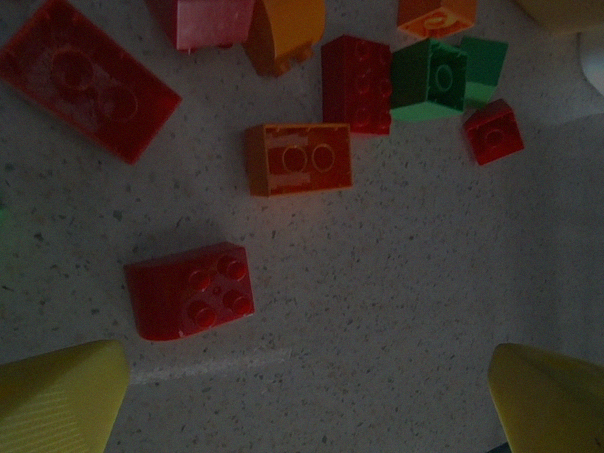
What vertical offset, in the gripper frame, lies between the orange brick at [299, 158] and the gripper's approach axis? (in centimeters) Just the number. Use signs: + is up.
+2.3
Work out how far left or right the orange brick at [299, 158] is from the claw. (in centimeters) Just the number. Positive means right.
-0.4
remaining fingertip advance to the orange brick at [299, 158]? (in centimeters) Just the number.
9.7
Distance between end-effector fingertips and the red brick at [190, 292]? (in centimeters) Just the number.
7.2
